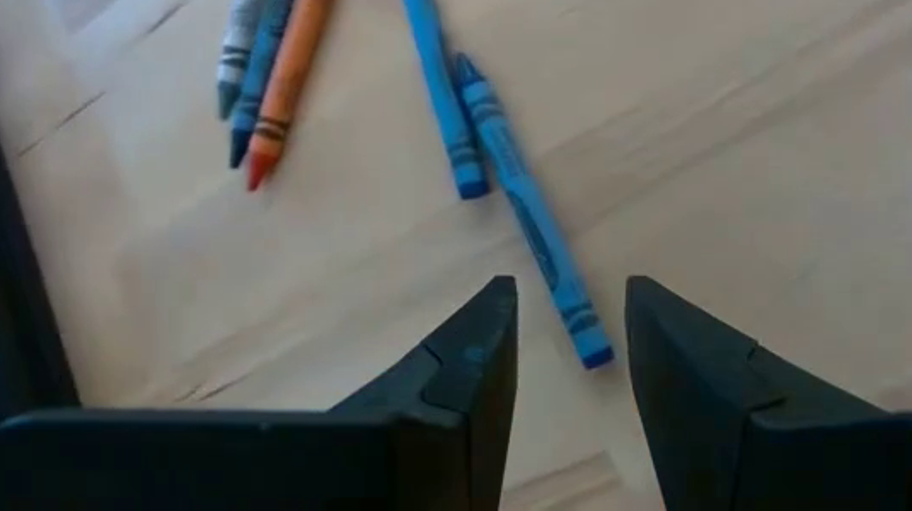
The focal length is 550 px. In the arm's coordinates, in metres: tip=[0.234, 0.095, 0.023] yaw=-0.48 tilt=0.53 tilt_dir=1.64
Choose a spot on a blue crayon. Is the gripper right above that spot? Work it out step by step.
Blue crayon: pixel (548, 241)
Going straight down, the gripper lands at: (605, 295)
Gap right in the image ~ -0.014 m
Gap up in the image ~ 0.013 m
Image right, in the arm's axes = (cos(yaw), sin(yaw)) = (cos(-0.48), sin(-0.48)) = (0.887, -0.462)
Image up, in the arm's axes = (-sin(yaw), cos(yaw)) = (0.462, 0.887)
Move = gap right * image right + gap up * image up = -0.014 * (0.887, -0.462) + 0.013 * (0.462, 0.887) = (-0.006, 0.018) m
Target = tip + move = (0.234, 0.095) + (-0.006, 0.018) = (0.228, 0.113) m
Length of the move = sqrt((-0.006)**2 + 0.018**2) = 0.019 m
Lined up (within 0.02 m)? 0.019 < 0.02, so yes
